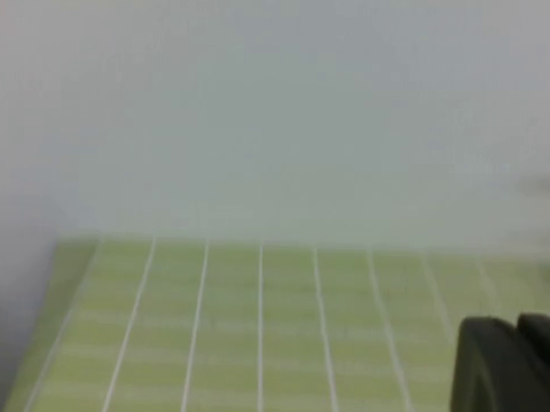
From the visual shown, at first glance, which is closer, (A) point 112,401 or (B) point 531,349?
(B) point 531,349

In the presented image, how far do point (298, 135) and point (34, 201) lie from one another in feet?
0.825

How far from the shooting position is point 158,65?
56.8cm

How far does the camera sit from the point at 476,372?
10.2cm

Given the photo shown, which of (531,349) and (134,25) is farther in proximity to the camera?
(134,25)

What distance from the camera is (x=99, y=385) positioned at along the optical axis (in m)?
0.466

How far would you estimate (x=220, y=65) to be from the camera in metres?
0.569

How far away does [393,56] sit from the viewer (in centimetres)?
57.0

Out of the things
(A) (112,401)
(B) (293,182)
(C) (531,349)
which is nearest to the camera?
(C) (531,349)

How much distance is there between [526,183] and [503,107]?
3.25 inches

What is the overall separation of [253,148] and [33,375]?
26.1 centimetres

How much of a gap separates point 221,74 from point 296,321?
0.211m

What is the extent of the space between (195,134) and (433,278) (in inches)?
9.55

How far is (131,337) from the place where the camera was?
51.5 centimetres

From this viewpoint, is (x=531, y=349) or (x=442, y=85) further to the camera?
(x=442, y=85)

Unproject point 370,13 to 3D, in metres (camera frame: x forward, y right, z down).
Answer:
(0.550, 0.075, -0.153)

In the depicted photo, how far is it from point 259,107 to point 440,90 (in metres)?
0.152

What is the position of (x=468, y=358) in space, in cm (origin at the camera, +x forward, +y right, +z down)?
(10.8, 2.9, 2.3)

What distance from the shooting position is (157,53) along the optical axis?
0.562 meters

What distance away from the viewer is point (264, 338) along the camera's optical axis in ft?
1.714

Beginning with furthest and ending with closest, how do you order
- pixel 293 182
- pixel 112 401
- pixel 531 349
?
pixel 293 182 → pixel 112 401 → pixel 531 349

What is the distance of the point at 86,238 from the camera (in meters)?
0.650

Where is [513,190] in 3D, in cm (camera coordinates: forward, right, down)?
(64.0, 21.5, -1.4)
